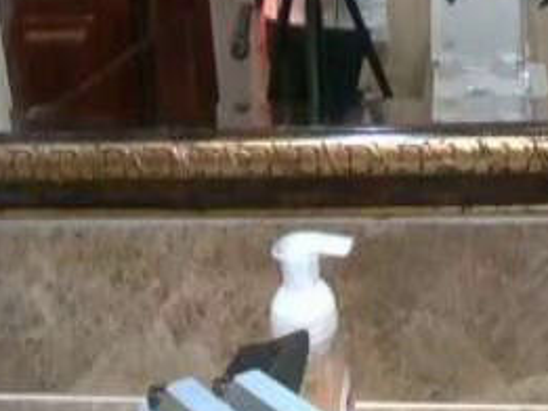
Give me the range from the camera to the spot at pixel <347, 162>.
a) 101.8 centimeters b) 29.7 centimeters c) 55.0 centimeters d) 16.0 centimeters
c)
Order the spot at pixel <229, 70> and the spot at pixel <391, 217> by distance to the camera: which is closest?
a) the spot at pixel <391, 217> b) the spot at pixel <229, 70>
a)
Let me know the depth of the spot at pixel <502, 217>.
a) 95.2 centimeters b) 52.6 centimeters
b)
